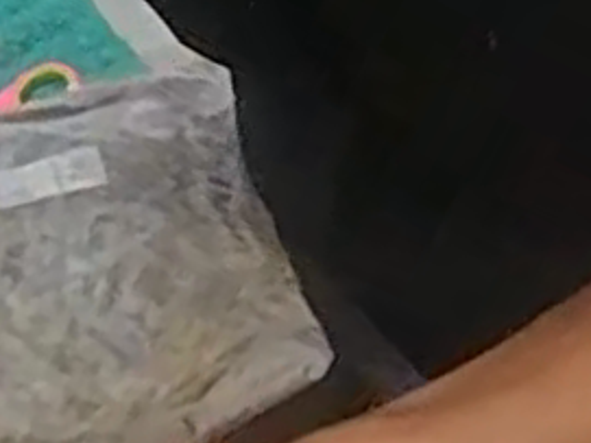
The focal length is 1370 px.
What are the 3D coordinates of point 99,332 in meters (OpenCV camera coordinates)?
(-0.074, 0.042, 0.521)

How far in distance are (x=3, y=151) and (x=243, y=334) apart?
142 mm

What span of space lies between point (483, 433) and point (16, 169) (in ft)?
1.032

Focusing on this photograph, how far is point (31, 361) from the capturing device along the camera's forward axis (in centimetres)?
51.3

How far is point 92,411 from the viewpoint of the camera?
0.505 m

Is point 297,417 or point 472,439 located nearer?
point 472,439

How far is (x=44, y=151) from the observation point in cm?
58.4

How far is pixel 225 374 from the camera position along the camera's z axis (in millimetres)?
492

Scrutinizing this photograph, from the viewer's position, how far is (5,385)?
50.7 centimetres

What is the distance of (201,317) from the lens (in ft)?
1.727

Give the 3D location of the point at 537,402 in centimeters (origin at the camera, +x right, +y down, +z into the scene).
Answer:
(5.6, 4.1, 31.7)

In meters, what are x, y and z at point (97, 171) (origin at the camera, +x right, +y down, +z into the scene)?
(-0.083, -0.021, 0.571)

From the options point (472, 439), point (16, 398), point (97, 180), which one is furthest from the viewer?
point (97, 180)

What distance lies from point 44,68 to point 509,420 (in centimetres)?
38.3

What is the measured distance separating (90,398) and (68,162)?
0.114m

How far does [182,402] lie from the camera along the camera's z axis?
1.625 feet

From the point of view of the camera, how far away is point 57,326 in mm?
521

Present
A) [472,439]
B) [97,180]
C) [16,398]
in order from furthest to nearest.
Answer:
1. [97,180]
2. [16,398]
3. [472,439]

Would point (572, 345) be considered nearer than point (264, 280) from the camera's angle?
Yes

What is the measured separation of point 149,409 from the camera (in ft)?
1.632

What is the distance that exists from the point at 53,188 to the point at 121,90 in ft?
0.244

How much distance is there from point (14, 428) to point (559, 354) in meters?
0.243

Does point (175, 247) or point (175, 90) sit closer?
point (175, 247)
